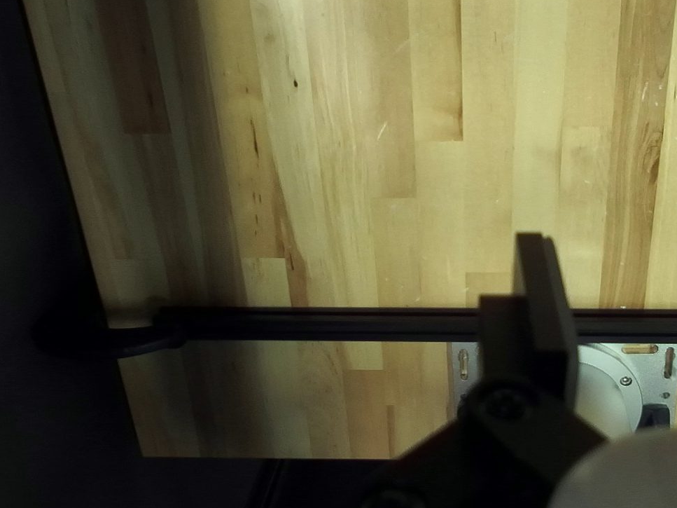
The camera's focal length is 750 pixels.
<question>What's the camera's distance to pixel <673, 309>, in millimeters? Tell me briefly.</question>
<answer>Looks like 552 mm.</answer>
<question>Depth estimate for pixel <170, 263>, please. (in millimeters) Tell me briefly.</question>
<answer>Estimated at 617 mm.</answer>
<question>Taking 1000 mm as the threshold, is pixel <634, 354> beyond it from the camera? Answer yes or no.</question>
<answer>no</answer>
